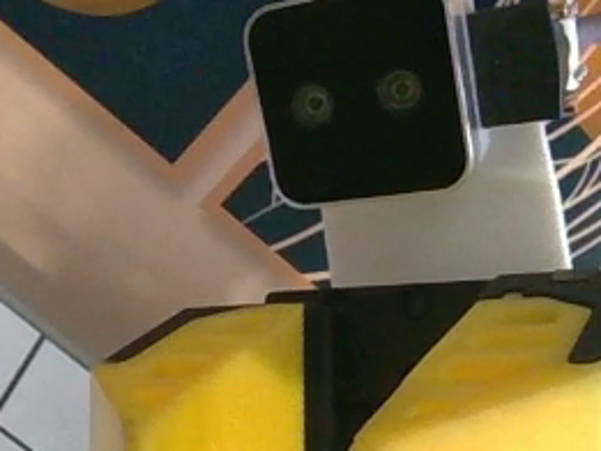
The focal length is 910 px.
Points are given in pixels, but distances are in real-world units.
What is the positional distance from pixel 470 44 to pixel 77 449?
403 mm

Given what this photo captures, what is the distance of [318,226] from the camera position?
623 millimetres

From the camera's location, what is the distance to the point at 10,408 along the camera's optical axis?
0.496 metres

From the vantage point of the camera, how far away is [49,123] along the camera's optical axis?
1.979ft

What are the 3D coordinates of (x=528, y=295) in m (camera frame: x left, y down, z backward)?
(-0.037, 0.012, -0.152)

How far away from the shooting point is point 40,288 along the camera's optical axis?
632 millimetres

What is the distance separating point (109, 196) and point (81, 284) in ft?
0.240

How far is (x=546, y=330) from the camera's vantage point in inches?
5.15

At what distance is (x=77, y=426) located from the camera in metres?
0.525

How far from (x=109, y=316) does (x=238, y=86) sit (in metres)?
0.199

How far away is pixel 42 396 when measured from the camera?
523mm

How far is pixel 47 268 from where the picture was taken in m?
0.646

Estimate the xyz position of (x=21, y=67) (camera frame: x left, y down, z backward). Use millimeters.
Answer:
(183, -103, -589)

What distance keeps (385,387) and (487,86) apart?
6.2 cm

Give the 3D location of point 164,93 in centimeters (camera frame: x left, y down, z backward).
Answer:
(8.9, -8.5, -59.2)

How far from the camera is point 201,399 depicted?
128mm
